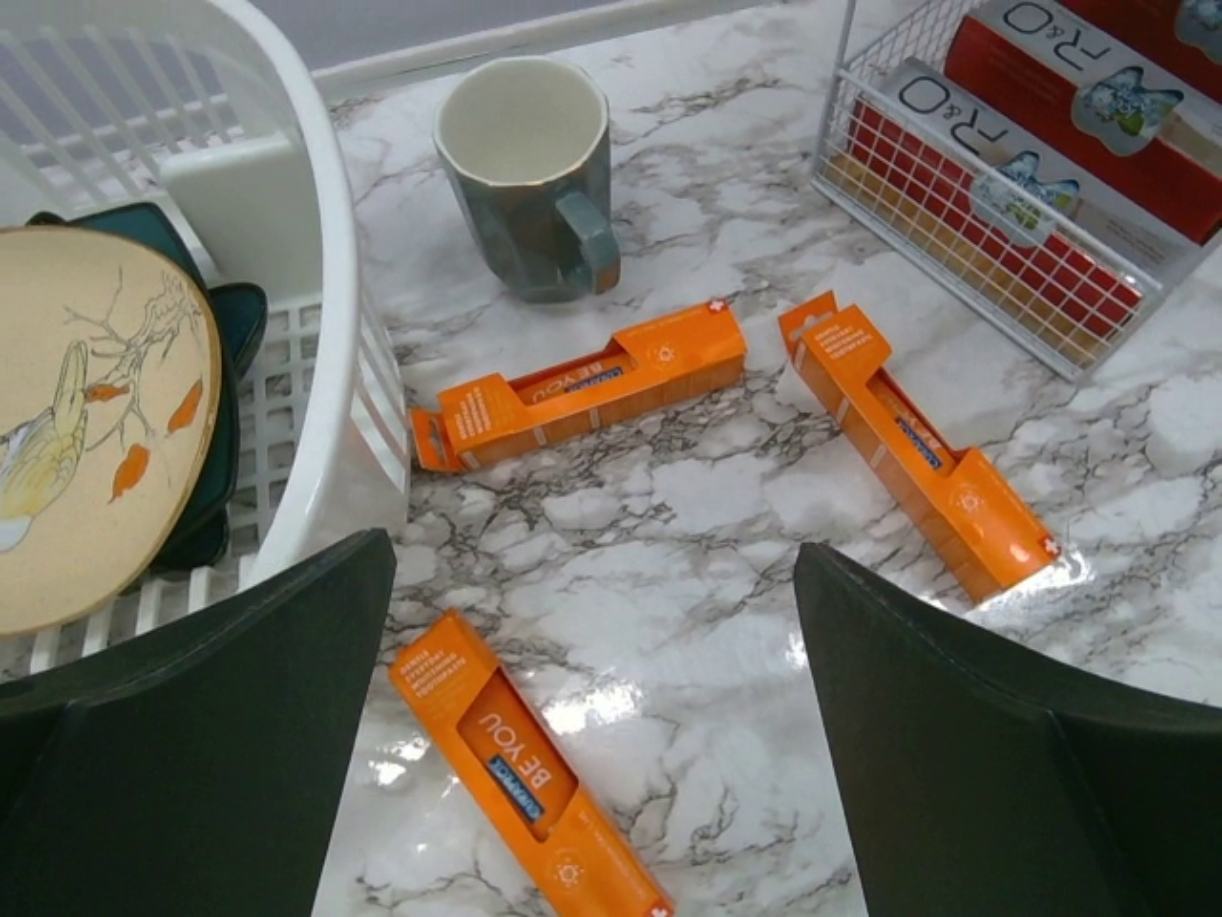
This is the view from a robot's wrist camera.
Getting the orange box at pixel (982,530) to the grey-green mug means moving it which way on screen, right or left?
A: left
B: right
A
If the fingers spread to 15 cm, is the grey-green mug narrow enough for them?
A: Yes
B: No
A
Looking at the picture, is the grey-green mug down or up from the orange box at pixel (982,530)? Just say which.
A: down
B: up
B
